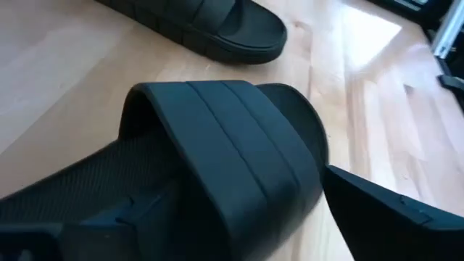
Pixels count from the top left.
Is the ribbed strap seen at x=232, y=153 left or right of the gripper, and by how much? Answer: 1.1 cm left.
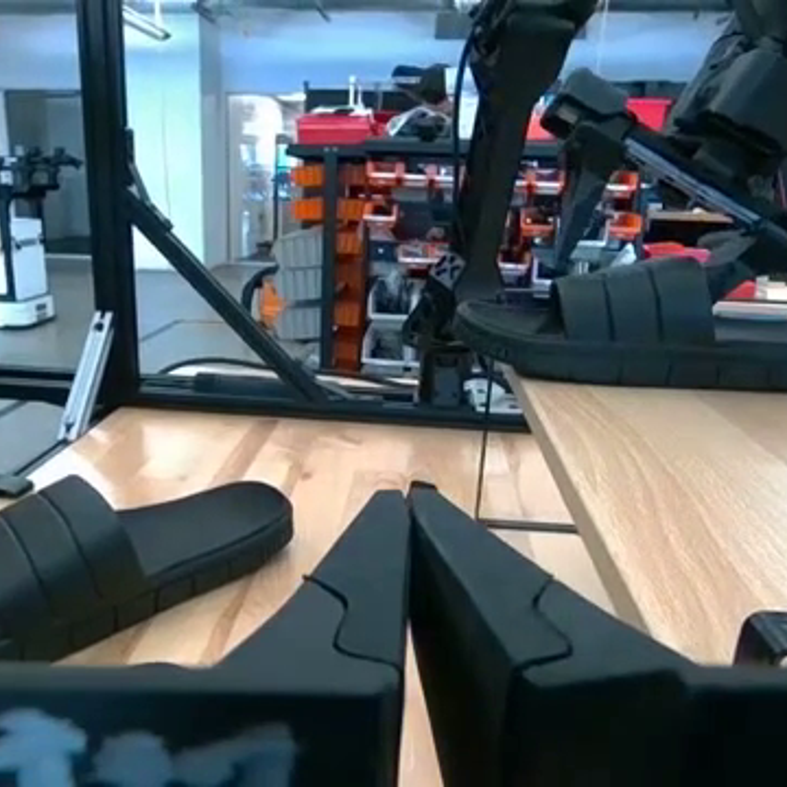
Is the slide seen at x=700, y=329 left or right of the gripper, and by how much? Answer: 17.5 cm right.
